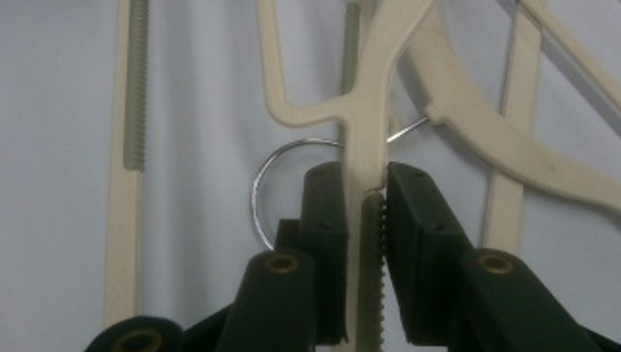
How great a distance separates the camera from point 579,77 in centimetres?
17.5

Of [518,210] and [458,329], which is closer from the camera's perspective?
[458,329]

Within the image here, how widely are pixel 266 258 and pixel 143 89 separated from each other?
0.423ft

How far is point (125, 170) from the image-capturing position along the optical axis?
15.9 cm

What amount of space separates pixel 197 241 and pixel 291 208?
36mm

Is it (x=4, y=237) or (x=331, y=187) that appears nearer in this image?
(x=331, y=187)

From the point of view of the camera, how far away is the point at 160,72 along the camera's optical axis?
0.578 ft

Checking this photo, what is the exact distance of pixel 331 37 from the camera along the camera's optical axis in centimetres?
18.1

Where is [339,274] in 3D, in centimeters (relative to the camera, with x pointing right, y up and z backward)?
(0.5, -1.7, -7.3)

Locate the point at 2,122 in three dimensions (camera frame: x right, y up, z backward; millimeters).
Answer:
(-123, 22, -170)

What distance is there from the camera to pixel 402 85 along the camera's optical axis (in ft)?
0.568

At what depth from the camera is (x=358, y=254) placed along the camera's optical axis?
0.295 ft

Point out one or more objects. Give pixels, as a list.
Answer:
- top hanger (398,24)

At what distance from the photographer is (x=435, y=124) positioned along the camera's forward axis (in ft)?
0.537

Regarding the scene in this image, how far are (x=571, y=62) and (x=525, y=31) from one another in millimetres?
24

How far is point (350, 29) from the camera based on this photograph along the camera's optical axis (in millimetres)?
179

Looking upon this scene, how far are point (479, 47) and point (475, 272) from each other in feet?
0.471
